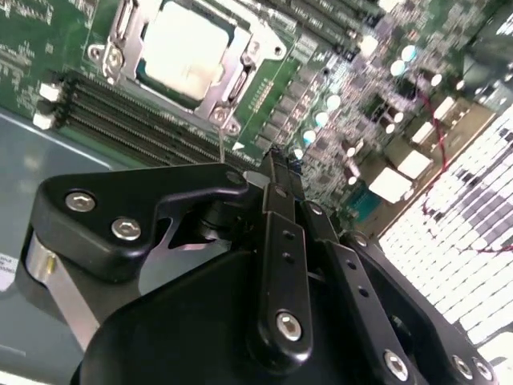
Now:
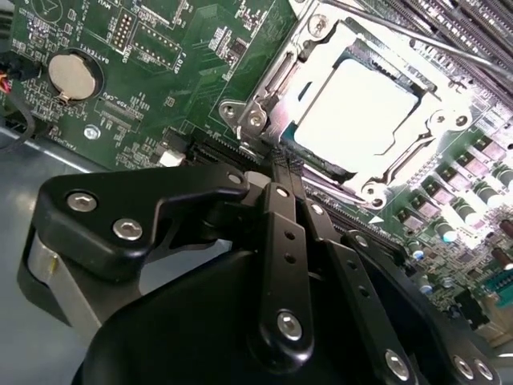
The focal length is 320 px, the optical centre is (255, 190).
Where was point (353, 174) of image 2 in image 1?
[200, 101]
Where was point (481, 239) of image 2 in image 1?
[330, 160]
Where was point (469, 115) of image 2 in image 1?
[282, 46]
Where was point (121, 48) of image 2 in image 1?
[2, 5]
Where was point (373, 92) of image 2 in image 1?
[194, 28]
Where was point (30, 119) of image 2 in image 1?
out of view
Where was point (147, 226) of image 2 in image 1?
on the gripper
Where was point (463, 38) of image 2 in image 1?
out of view
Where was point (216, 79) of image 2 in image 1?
[80, 27]
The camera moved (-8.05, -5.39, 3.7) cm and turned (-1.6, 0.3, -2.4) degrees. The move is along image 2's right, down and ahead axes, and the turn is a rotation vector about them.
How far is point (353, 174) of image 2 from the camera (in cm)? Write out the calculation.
In image 1: (200, 101)
Lens distortion: small
With the camera's turn undone = (200, 101) rotated by (1.6, -0.3, 2.4) degrees = (202, 89)
Shift in x = 202 - 353 = -151 px
Pixels from centre = 202 - 255 = -53 px
Depth = (focal length * move right - pixels from centre * move ahead) / shift = (320 * (-8.05) - (-53) * 3.7) / (-151) = (-2576 - (-196.1)) / (-151) = -2379.9 / (-151) = 15.8 cm
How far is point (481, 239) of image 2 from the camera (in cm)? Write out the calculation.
In image 1: (330, 160)
Lens distortion: small
With the camera's turn undone = (330, 160) rotated by (1.6, -0.3, 2.4) degrees = (330, 154)
Shift in x = 330 - 481 = -151 px
Pixels from centre = 330 - 255 = 75 px
Depth = (focal length * move right - pixels from centre * move ahead) / shift = (320 * (-8.05) - 75 * 3.7) / (-151) = (-2576 - 277.5) / (-151) = -2853.5 / (-151) = 18.9 cm
